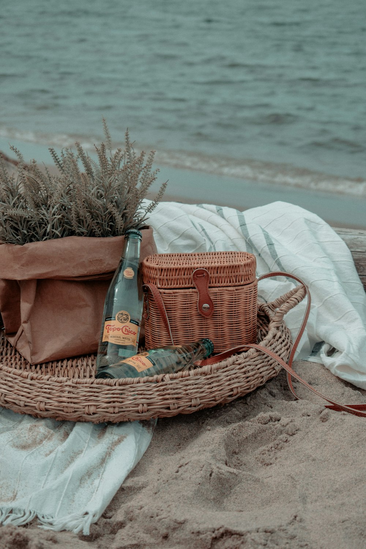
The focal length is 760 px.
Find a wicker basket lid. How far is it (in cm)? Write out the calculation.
Location: (206, 260)
Edge pixels: (142, 270), (256, 265)
Size in pixels = √((256 - 142)² + (270 - 265)²) = 114 px
Physical size ≈ 18.8 cm
Distance = focal length · physical size / size in pixels = 760 · 18.8 / 114 = 125.3 cm
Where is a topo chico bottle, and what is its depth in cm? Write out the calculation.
Location: (122, 306)
Edge pixels: (112, 363), (135, 230)
Size in pixels = √((135 - 112)² + (363 - 230)²) = 135 px
Physical size ≈ 22.2 cm
Distance = focal length · physical size / size in pixels = 760 · 22.2 / 135 = 125.0 cm
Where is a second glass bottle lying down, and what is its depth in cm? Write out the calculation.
Location: (159, 360)
Edge pixels: (95, 375), (213, 348)
Size in pixels = √((213 - 95)² + (375 - 348)²) = 121 px
Physical size ≈ 19.3 cm
Distance = focal length · physical size / size in pixels = 760 · 19.3 / 121 = 121.2 cm
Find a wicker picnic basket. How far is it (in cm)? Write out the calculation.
Location: (200, 298)
Edge pixels: (145, 298), (256, 297)
Size in pixels = √((256 - 145)² + (298 - 297)²) = 111 px
Physical size ≈ 18.6 cm
Distance = focal length · physical size / size in pixels = 760 · 18.6 / 111 = 127.4 cm
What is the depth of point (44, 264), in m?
1.22
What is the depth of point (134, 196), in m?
1.29
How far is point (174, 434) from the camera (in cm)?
115.0
